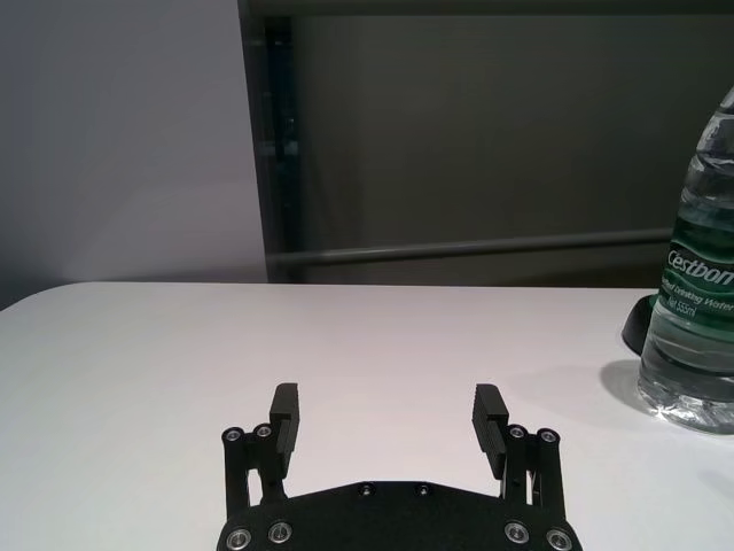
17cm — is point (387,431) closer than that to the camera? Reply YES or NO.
NO
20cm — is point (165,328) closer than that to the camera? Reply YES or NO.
NO
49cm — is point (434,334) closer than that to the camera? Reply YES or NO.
YES
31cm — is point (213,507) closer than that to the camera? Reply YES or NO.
YES
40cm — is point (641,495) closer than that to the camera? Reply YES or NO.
YES
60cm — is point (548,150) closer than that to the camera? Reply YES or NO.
NO
